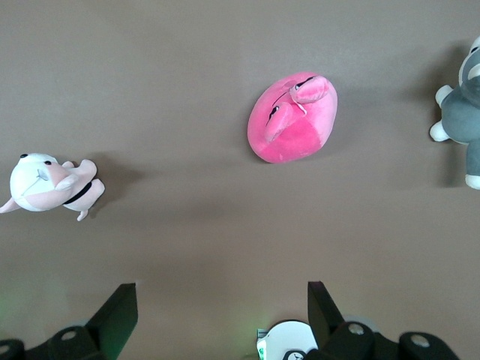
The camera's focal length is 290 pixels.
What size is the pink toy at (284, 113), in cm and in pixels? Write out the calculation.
Physical size ≈ 14.7 cm
Endpoints: (258, 100), (328, 135)
Size in pixels = sqrt((328 - 258)^2 + (135 - 100)^2) = 78 px
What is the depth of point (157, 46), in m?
0.616
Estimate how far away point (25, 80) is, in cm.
65.4
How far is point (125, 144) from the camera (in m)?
0.672
